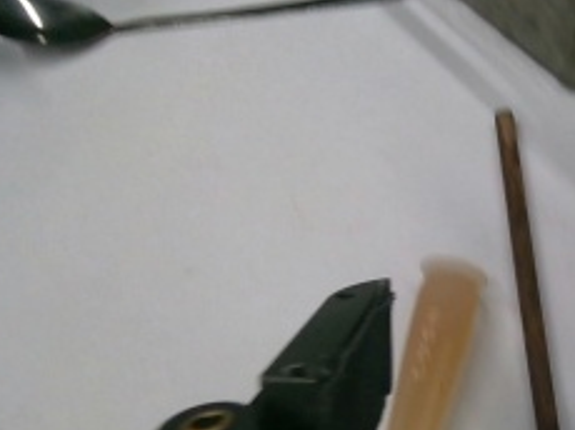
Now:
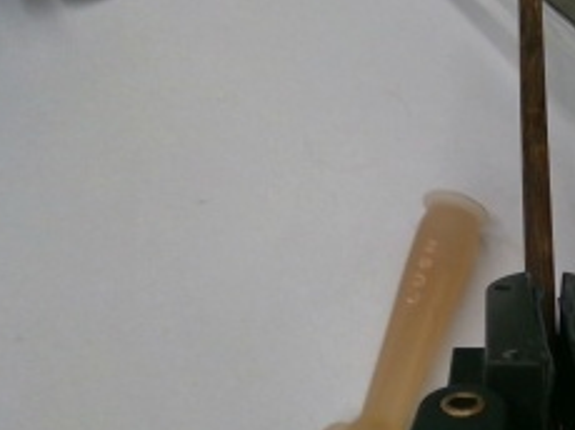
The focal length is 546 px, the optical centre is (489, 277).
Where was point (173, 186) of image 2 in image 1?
[159, 256]
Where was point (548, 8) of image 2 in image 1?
[530, 61]
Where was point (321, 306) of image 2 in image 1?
hidden
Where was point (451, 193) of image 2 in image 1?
[448, 257]
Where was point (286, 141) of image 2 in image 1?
[274, 204]
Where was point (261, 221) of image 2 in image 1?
[253, 290]
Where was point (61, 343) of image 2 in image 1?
out of view
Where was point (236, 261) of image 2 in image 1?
[230, 333]
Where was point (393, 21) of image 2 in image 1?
[375, 76]
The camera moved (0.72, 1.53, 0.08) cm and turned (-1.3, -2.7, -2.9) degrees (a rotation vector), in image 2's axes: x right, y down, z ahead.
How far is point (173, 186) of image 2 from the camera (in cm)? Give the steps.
Match in image 1: (159, 256)
Lens distortion: small
Without the rotation = (159, 256) rotated by (1.3, 2.7, 2.9) degrees = (194, 229)
Parallax in y = 229 − 186 = 43 px
Pixels from centre = 229 − 277 = -48 px
Depth = (focal length × move down − pixels from centre × move ahead) / parallax = (546 × 1.53 − (-48) × 0.08) / 43 = (835.38 − (-3.84)) / 43 = 839.22 / 43 = 19.5 cm
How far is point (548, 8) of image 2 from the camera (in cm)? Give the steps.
Match in image 1: (530, 61)
Lens distortion: small
Without the rotation = (530, 61) rotated by (1.3, 2.7, 2.9) degrees = (568, 48)
Parallax in y = 48 − 8 = 40 px
Pixels from centre = 48 − 277 = -229 px
Depth = (focal length × move down − pixels from centre × move ahead) / parallax = (546 × 1.53 − (-229) × 0.08) / 40 = (835.38 − (-18.32)) / 40 = 853.7 / 40 = 21.3 cm
